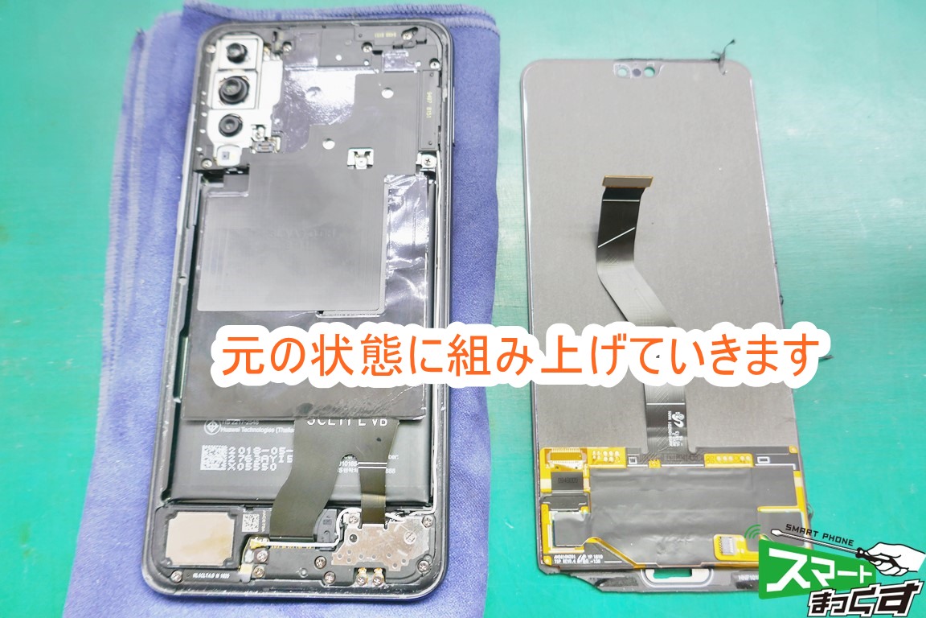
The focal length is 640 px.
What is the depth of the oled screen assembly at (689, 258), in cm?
17.8
